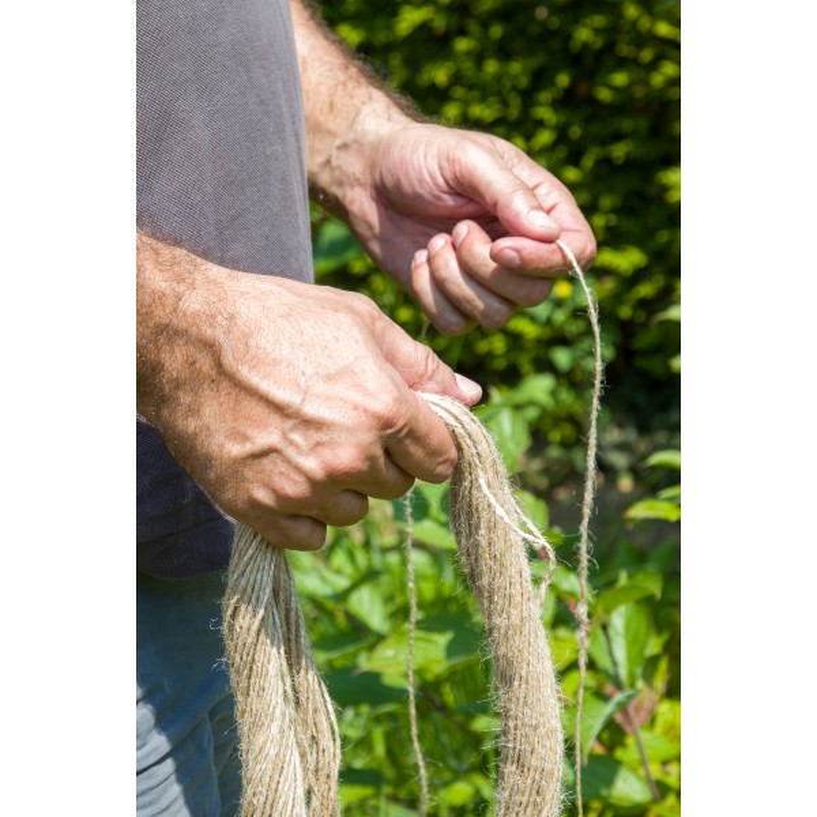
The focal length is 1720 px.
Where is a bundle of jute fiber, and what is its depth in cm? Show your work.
Location: (305, 701)
Edge pixels: (240, 742), (542, 542)
Size in pixels = √((542 − 240)² + (742 − 542)²) = 362 px
Physical size ≈ 14.5 cm
Distance = focal length × physical size / size in pixels = 1720 × 14.5 / 362 = 68.9 cm
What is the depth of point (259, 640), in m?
0.67
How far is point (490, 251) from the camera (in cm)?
78.5
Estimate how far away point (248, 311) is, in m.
0.64
